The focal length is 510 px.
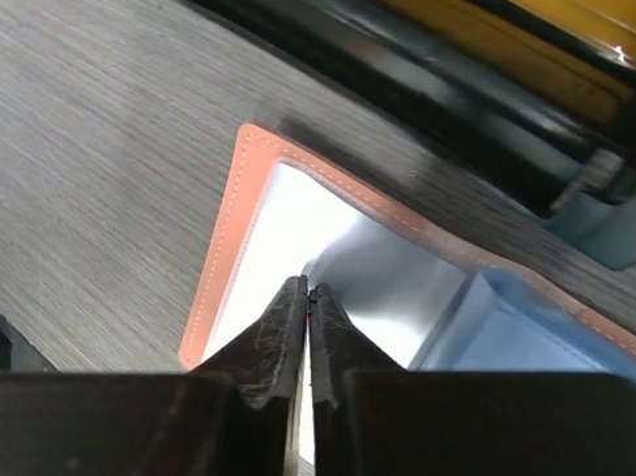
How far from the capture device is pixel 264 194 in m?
0.158

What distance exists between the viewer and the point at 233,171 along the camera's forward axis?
0.166 metres

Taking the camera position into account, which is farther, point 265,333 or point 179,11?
point 179,11

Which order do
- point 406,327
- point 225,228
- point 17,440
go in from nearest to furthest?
point 17,440, point 406,327, point 225,228

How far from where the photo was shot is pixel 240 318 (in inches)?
7.07

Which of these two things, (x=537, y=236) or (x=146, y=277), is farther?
(x=146, y=277)

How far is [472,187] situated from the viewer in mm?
127

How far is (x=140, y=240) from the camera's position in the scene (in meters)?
0.207

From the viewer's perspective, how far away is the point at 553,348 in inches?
4.51

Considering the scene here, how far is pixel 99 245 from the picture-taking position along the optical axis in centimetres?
22.4

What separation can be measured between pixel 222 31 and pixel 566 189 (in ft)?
0.375

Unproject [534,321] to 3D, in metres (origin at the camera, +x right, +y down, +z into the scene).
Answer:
(0.049, 0.019, 0.116)

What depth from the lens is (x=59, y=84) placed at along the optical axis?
20.4cm

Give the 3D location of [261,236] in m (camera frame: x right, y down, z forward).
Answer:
(-0.018, 0.000, 0.164)

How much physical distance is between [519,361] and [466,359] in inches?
0.47

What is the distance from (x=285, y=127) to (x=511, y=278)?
0.076 m

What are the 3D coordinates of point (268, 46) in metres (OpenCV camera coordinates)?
(-0.010, -0.041, 0.107)

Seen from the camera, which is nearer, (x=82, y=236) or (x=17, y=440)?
(x=17, y=440)

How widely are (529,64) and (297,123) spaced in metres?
0.079

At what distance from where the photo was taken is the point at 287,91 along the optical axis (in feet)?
0.482

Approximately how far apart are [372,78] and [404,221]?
0.050m

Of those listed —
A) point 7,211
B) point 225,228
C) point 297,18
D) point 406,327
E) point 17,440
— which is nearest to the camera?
point 17,440

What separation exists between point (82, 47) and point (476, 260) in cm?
16.2
